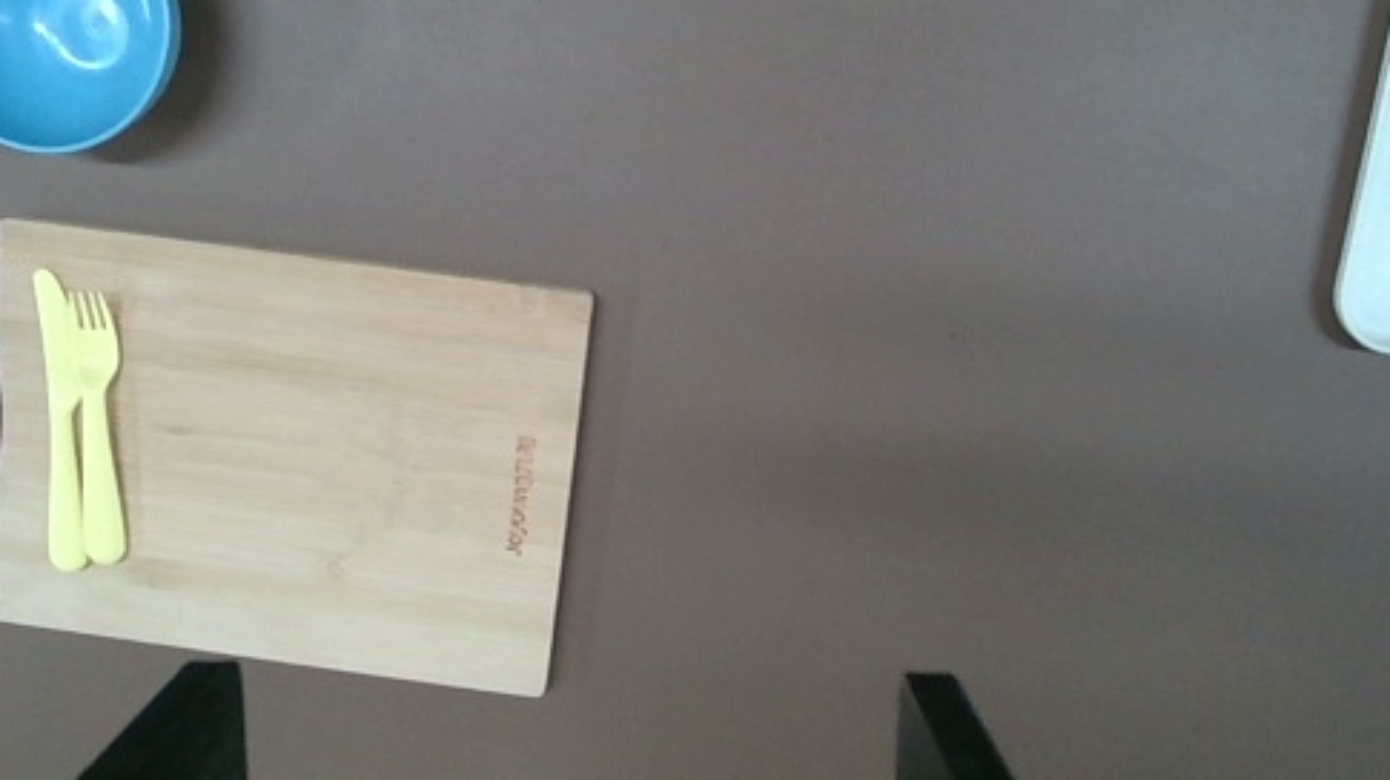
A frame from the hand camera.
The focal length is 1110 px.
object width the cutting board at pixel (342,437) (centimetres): 32.4
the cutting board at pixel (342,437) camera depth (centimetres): 62.1
